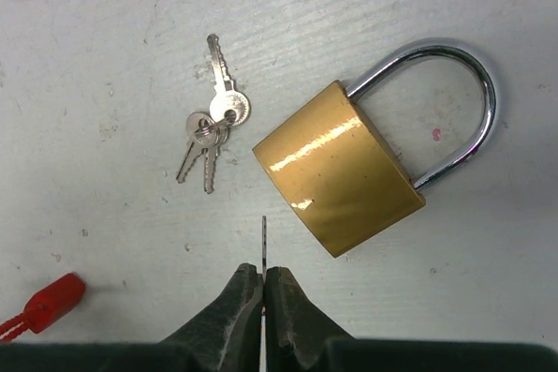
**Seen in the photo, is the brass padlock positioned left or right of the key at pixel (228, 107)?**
right

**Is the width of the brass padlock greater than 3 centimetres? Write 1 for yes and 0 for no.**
1

